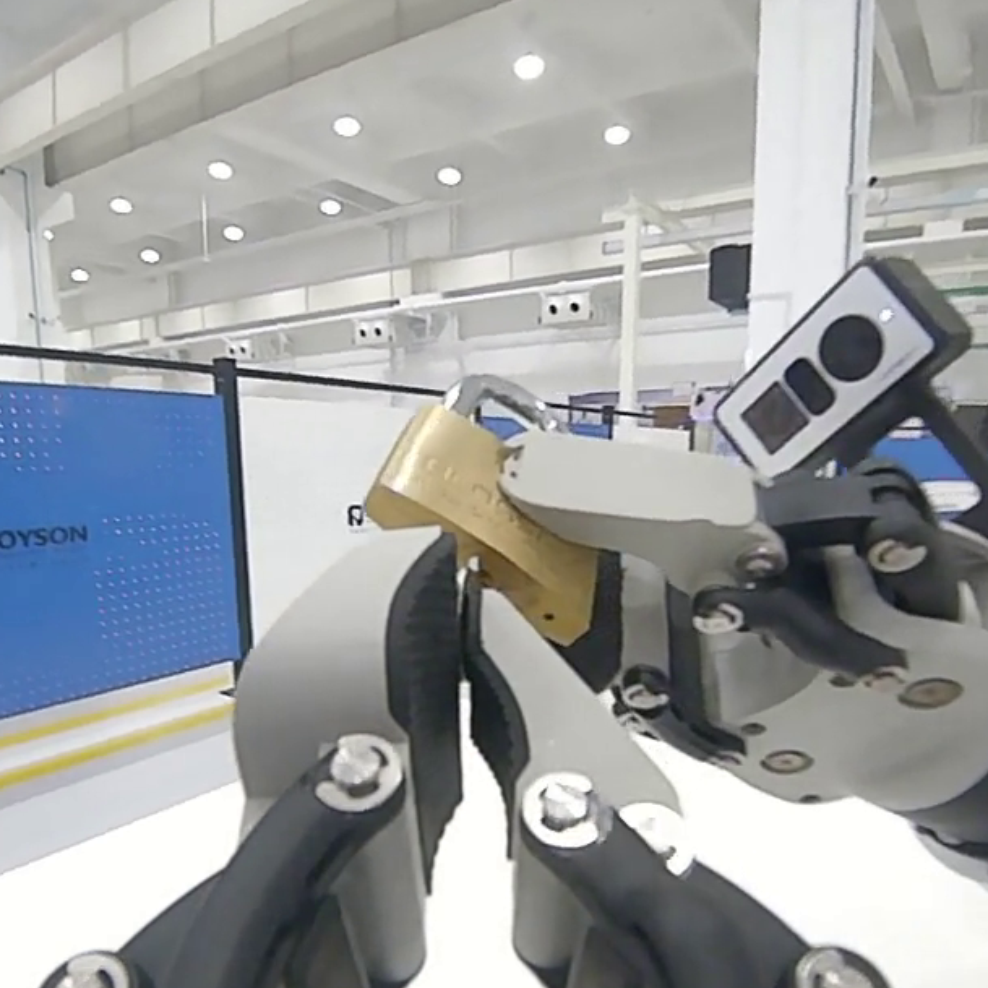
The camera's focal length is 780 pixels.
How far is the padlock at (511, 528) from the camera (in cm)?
14.6
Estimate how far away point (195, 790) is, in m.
1.95
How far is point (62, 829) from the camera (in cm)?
174.8
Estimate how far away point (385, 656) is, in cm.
10.0
